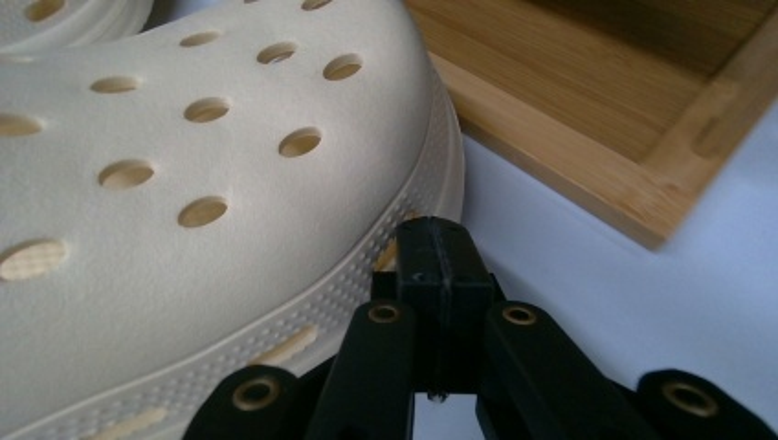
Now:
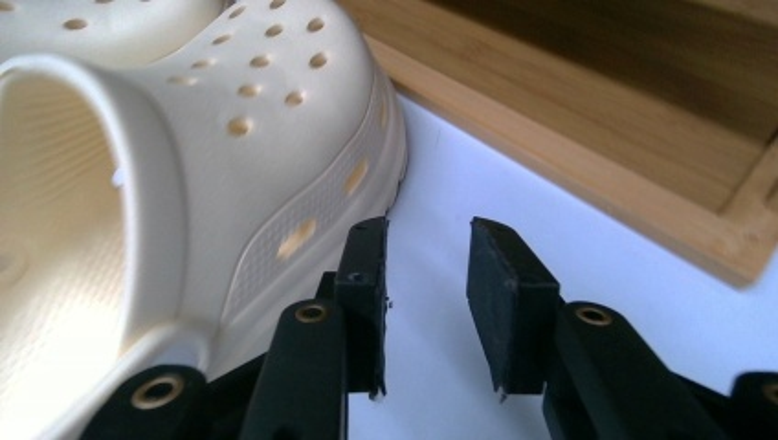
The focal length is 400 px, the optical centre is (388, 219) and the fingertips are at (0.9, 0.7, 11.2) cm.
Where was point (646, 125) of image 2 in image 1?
[574, 60]
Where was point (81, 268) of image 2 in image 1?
out of view
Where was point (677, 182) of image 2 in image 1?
[599, 125]
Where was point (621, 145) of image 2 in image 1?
[541, 84]
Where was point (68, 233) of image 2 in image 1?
out of view
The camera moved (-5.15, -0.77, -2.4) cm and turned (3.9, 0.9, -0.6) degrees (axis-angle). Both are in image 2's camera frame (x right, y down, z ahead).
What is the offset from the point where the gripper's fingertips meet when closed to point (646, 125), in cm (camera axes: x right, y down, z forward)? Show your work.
In image 1: (574, 60)
Lens distortion: small
Without the rotation = (574, 60) rotated by (-3.9, -0.9, 0.6) degrees = (564, 94)
Disparity in x = 564 - 646 = -82 px
Pixels from centre = 564 - 388 = 176 px
Depth = (focal length × move right - pixels from centre × move ahead) / disparity = (400 × (-5.15) - 176 × (-2.4)) / (-82) = (-2060 - (-422.4)) / (-82) = -1637.6 / (-82) = 20.0 cm
Right of the camera ≈ 13.1 cm
Down from the camera ≈ -4.8 cm
Offset = (right, down, depth) - fingertips = (13.1, -4.8, 20.0) - (0.9, 0.7, 11.2) = (12.2, -5.5, 8.8) cm
Would closing now pinch that exact spot? no
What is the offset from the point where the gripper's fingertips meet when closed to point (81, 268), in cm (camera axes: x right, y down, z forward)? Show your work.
In image 1: out of view, so can't triangulate
Depth by eye ≈ 15.0 cm
Right of the camera = (x - centre x) × depth / focal length = (81 - 388) × 15.0 / 400 = -11.5 cm
Down from the camera = (y - centre y) × depth / focal length = (268 - 219) × 15.0 / 400 = 1.8 cm
Offset = (right, down, depth) - fingertips = (-11.5, 1.8, 15.0) - (0.9, 0.7, 11.2) = (-12.4, 1.1, 3.8) cm
Would closing now pinch that exact spot? no
